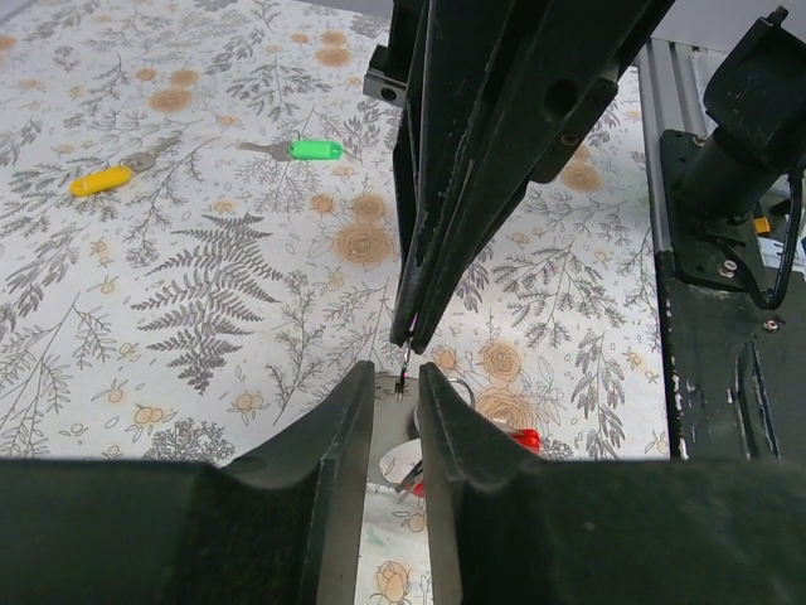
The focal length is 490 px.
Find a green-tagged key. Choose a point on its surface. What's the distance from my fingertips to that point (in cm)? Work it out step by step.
Where the fingertips would meet: pixel (393, 370), depth ≈ 14.9 cm
Green-tagged key: pixel (304, 150), depth ≈ 44.2 cm
Forward = object depth − fingertip depth = 44.2 − 14.9 = 29.3 cm
Right of the fingertips ≈ -8.9 cm
Down from the fingertips ≈ -16.2 cm
Distance = √(forward² + right² + down²) = √(29.3² + (-8.9)² + (-16.2)²) = 34.6 cm
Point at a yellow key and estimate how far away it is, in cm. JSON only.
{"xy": [113, 177], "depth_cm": 40.3}
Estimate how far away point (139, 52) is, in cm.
51.8
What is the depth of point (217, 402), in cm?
30.4
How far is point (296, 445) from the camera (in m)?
0.085
